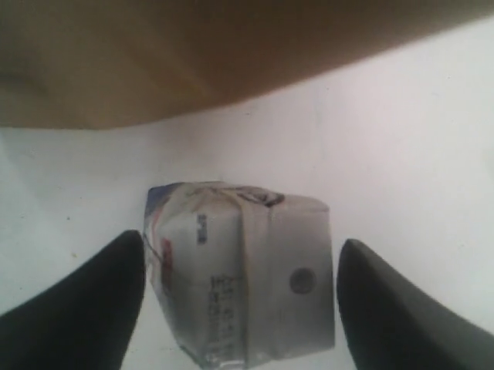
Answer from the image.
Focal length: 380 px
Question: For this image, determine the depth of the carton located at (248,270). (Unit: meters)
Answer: 0.094

